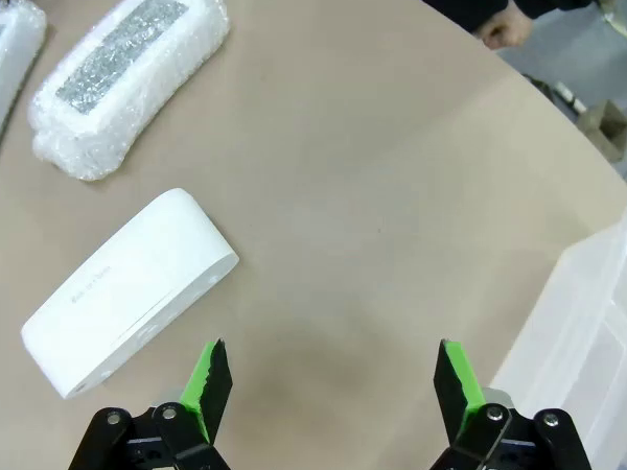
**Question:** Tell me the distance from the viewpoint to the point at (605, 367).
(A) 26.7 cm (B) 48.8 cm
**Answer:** (A)

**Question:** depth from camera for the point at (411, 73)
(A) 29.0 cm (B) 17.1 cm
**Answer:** (A)

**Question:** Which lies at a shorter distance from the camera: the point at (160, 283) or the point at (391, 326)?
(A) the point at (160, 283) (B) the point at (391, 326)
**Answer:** (A)

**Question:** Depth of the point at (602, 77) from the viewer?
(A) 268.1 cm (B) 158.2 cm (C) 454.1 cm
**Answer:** (B)

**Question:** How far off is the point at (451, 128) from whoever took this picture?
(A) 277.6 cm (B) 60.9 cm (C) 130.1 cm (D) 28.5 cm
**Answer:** (D)

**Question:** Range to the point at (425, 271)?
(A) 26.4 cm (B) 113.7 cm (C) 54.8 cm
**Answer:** (A)

